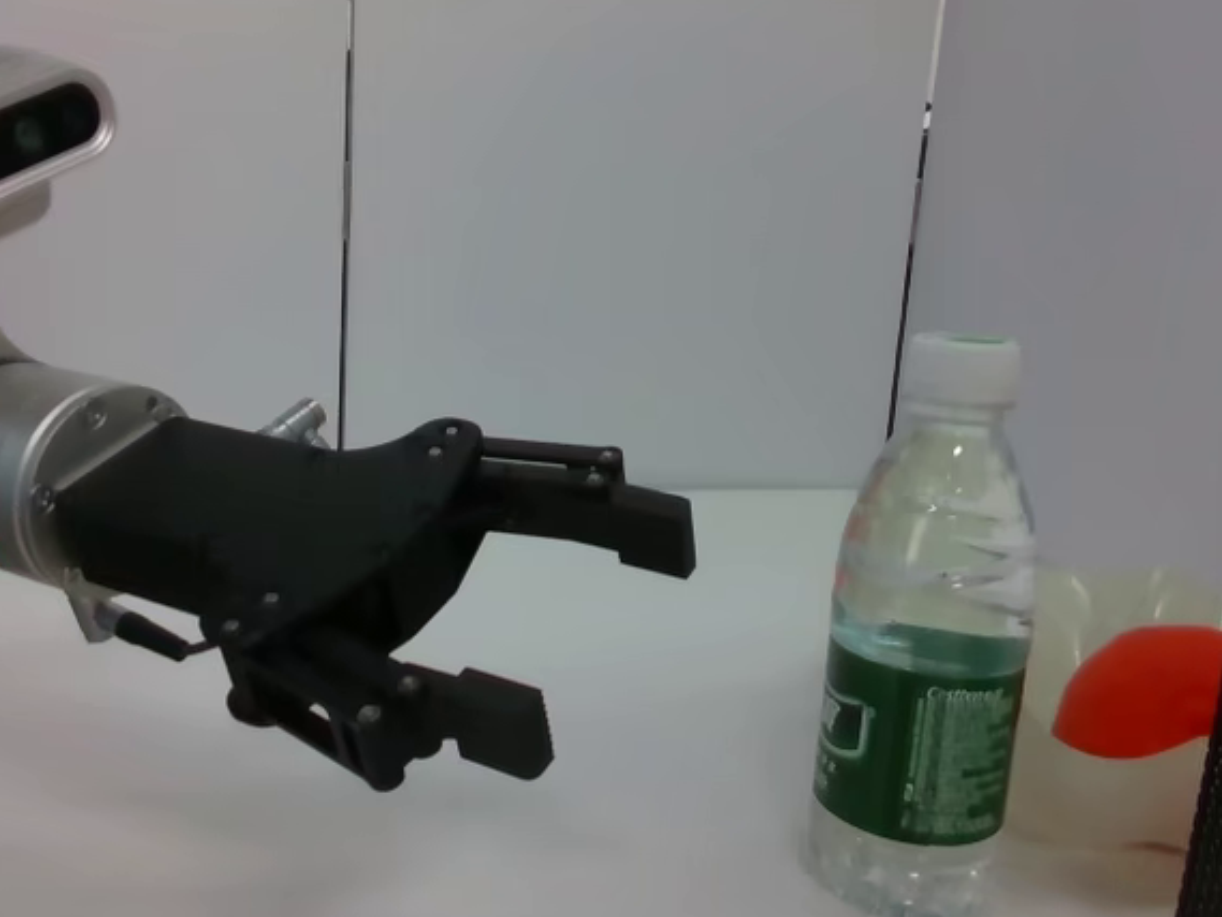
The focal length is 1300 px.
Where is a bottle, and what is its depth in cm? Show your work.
Position in the image: (937, 552)
Opposite edges: (832, 619), (1028, 638)
Size in the image = √((1028 - 832)² + (638 - 619)²) = 197 px
Actual size ≈ 5.7 cm
Depth = focal length · actual size / size in the image = 1300 · 5.7 / 197 = 37.6 cm
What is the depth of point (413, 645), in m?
0.593
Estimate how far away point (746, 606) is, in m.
0.680
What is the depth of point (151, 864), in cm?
40.2
